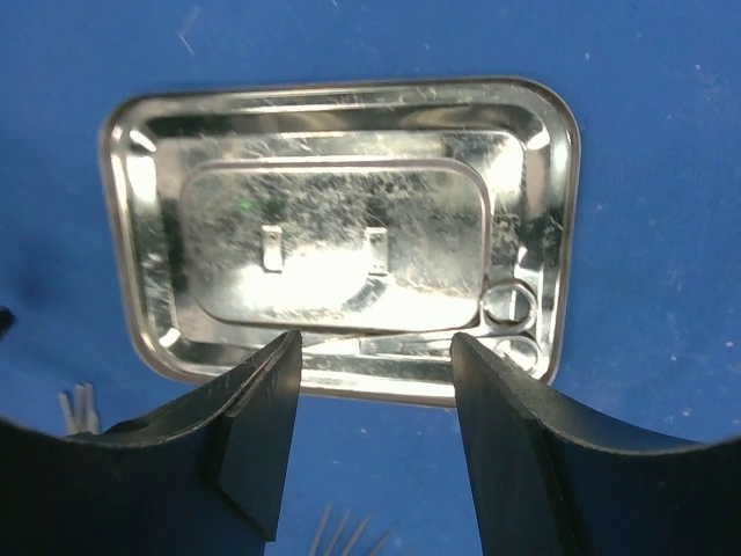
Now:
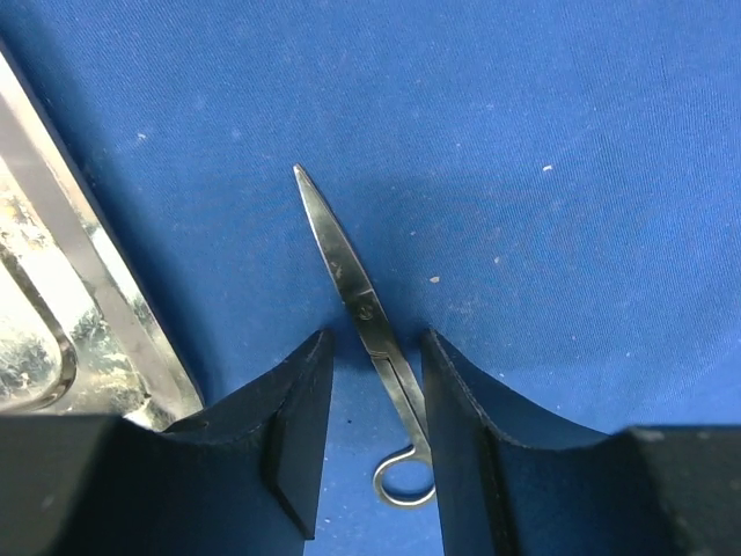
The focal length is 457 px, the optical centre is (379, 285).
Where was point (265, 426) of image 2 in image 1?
on the gripper
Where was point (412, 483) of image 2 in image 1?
hidden
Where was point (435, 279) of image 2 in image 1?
[727, 343]
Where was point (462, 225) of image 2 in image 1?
out of view
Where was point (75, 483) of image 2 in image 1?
on the gripper
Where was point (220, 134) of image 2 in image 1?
[643, 221]
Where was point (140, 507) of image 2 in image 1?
on the gripper
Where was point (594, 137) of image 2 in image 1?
out of view
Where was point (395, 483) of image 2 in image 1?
hidden
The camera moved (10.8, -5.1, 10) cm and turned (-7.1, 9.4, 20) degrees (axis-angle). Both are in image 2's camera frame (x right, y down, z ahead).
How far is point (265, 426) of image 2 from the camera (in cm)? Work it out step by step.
In image 1: it moves with the camera, so can't triangulate
Estimated depth ≈ 7.3 cm
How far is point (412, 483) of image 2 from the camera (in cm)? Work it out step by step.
In image 1: hidden, so can't triangulate
Estimated depth ≈ 17.5 cm
